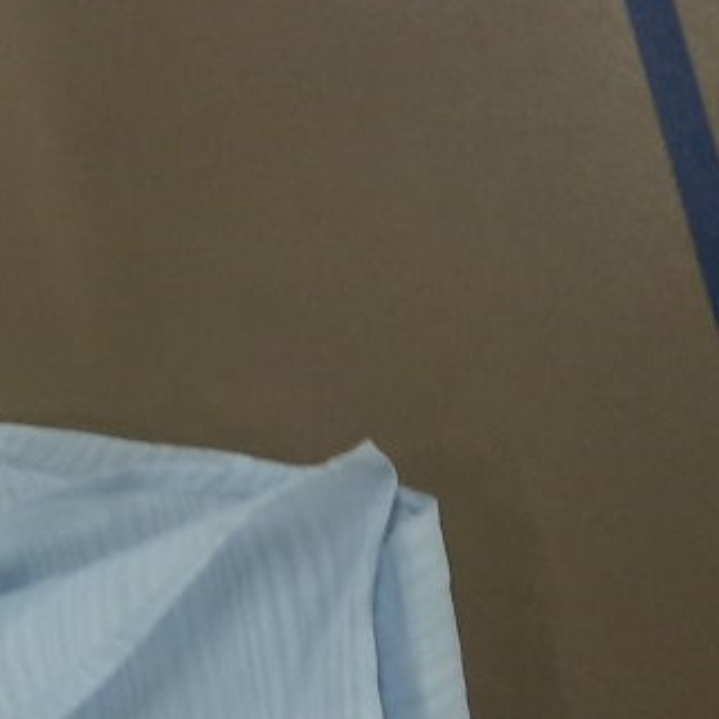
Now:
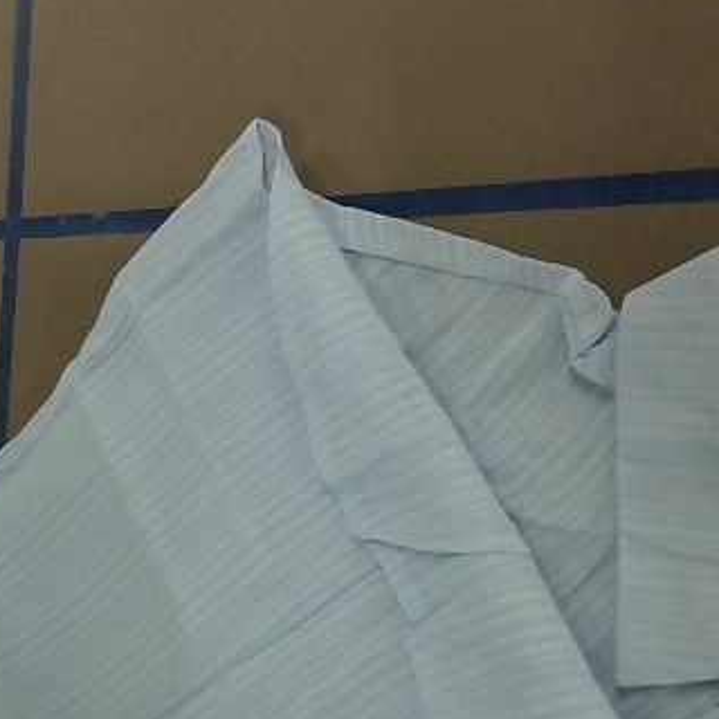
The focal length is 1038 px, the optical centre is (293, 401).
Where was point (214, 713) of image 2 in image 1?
out of view
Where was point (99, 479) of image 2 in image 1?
out of view
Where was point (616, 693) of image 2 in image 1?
out of view
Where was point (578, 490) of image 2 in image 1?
out of view
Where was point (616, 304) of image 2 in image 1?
out of view
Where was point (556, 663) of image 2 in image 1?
out of view
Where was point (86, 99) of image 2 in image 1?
out of view
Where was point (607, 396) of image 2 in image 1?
out of view
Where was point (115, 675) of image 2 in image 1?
out of view
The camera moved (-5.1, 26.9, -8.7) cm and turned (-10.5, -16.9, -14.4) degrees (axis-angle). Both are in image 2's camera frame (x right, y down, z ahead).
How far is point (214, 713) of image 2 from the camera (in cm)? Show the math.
Match in image 1: out of view, so can't triangulate
Estimated depth ≈ 40.3 cm
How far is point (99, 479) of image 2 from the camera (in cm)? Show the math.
Match in image 1: out of view, so can't triangulate
Estimated depth ≈ 43.8 cm
